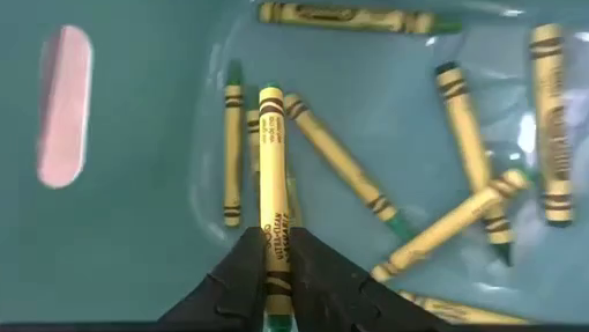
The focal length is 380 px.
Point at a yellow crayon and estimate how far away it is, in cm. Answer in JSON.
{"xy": [546, 50], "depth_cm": 14.4}
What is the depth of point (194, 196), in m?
0.215
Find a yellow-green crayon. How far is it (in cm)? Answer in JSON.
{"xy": [357, 19], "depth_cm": 16.9}
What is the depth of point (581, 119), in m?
0.146
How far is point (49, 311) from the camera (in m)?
0.141
